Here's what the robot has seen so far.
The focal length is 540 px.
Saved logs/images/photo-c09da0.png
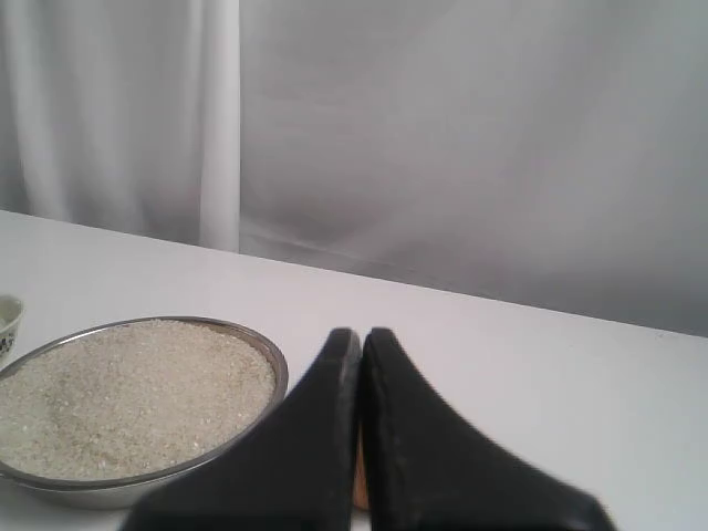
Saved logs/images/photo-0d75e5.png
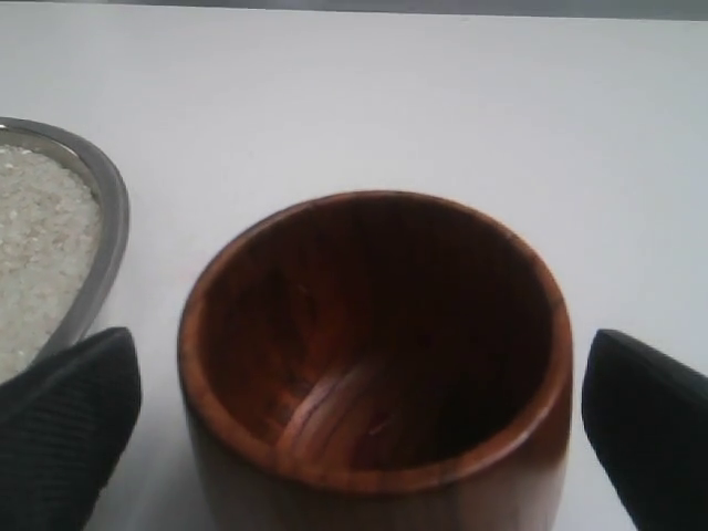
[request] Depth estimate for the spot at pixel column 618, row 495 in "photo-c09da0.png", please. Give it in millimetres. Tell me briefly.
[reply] Somewhere near 408 mm.
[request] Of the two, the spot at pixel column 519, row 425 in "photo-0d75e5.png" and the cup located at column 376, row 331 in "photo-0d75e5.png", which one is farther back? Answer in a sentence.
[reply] That would be the cup located at column 376, row 331 in "photo-0d75e5.png".
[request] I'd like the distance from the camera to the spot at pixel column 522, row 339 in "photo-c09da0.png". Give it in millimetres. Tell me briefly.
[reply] Depth: 627 mm.
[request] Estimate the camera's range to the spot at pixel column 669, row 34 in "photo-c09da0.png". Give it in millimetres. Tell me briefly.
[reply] Close to 663 mm.
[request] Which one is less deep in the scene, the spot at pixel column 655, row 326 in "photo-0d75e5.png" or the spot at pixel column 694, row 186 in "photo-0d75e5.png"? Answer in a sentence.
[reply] The spot at pixel column 655, row 326 in "photo-0d75e5.png" is closer.
